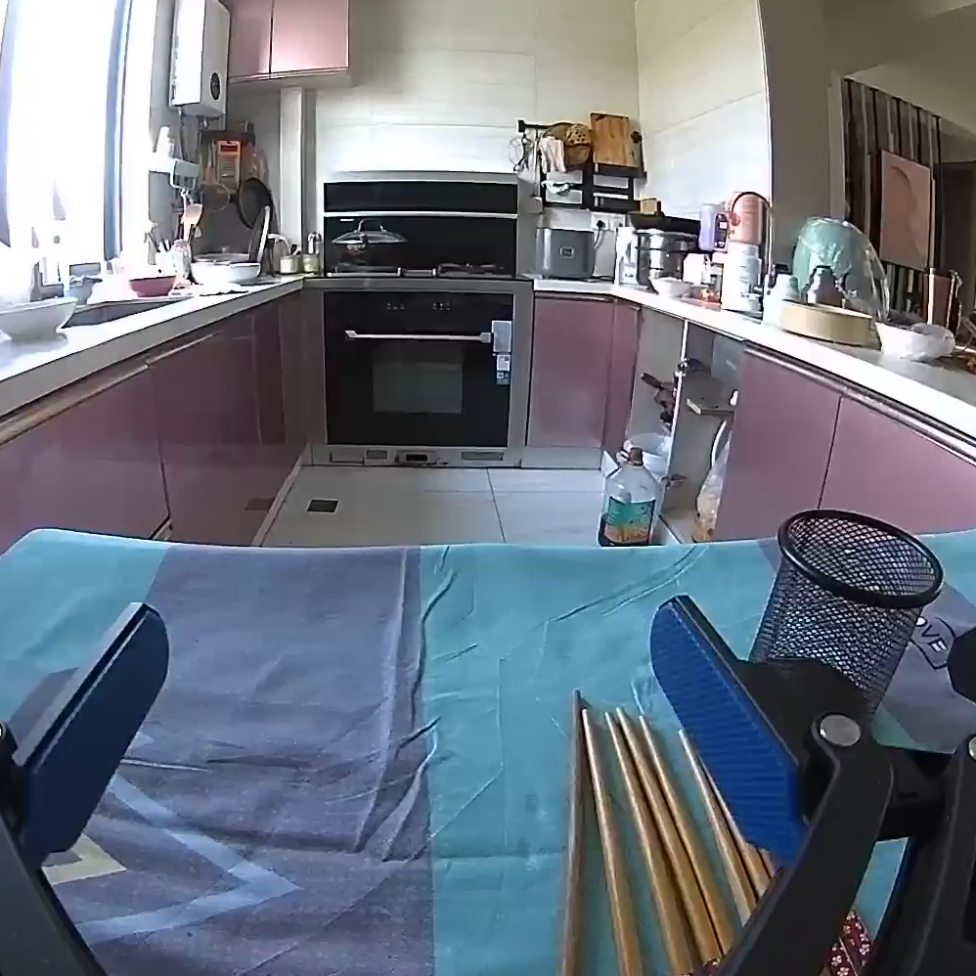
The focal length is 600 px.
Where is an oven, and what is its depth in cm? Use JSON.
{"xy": [426, 358], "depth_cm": 242.5}
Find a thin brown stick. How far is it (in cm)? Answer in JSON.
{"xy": [665, 901], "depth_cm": 15.4}
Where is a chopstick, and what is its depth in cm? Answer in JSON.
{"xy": [578, 751], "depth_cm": 23.8}
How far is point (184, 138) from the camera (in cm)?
223.0
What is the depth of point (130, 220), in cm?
207.2
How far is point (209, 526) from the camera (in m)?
1.37
